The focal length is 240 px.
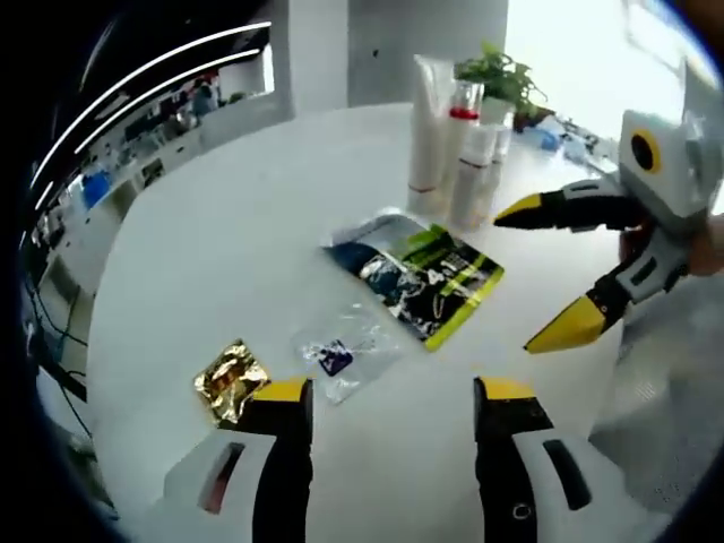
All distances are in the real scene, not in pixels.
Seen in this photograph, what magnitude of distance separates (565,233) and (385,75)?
10.078 ft

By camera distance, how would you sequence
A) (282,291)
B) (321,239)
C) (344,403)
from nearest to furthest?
(344,403) → (282,291) → (321,239)

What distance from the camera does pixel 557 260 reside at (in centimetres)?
24.0

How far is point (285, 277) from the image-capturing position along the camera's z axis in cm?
21.8

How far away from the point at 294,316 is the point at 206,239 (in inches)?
8.17

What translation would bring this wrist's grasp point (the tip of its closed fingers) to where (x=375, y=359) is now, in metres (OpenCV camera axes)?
(-0.006, 0.009, 0.043)

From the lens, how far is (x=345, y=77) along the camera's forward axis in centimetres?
198.8

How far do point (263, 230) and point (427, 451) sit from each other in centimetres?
28.9

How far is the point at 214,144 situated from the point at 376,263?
1171 millimetres

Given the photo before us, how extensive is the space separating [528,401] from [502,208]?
0.980 ft

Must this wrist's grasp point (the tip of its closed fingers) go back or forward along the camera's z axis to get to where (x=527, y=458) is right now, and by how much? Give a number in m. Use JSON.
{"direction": "back", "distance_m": 0.078}

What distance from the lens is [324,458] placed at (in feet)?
0.388

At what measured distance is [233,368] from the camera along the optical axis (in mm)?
154

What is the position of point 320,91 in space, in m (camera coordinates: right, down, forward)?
(-0.716, -2.030, 1.948)

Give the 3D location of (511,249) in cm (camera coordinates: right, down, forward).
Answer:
(14.5, -3.3, 25.0)

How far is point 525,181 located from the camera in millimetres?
388

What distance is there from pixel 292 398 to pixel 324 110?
2.913 m

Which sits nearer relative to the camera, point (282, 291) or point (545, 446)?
point (545, 446)

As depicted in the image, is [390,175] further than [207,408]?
Yes

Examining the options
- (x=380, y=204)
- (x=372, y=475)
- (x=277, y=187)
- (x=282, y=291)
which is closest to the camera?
(x=372, y=475)

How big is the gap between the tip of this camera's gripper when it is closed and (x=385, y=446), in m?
0.057

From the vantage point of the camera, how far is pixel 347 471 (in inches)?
4.47

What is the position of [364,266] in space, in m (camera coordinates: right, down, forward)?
(-0.020, -0.011, 0.224)

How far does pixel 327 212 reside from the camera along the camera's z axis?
0.291 m

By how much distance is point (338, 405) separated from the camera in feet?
0.473

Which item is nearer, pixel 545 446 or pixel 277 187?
pixel 545 446

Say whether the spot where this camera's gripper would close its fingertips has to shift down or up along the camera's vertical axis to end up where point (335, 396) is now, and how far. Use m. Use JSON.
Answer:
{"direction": "down", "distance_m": 0.031}
